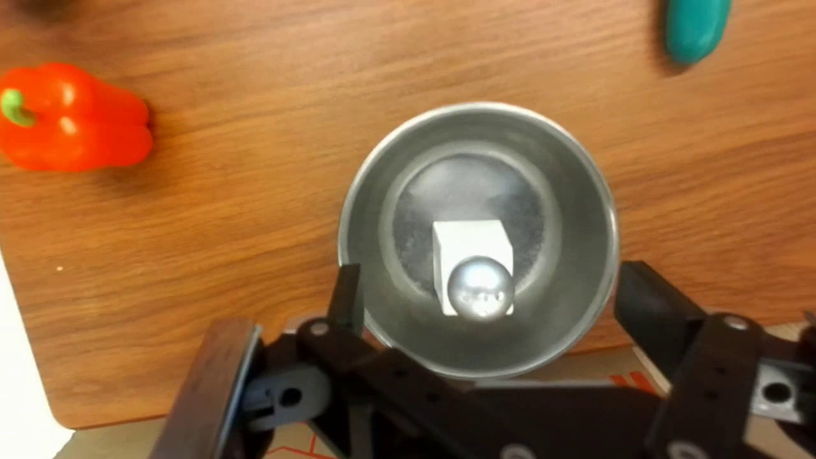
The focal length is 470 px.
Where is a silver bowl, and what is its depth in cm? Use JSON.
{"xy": [480, 161], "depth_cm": 24.1}
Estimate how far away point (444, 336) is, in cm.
23.7
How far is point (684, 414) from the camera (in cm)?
8.0
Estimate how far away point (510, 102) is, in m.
0.24
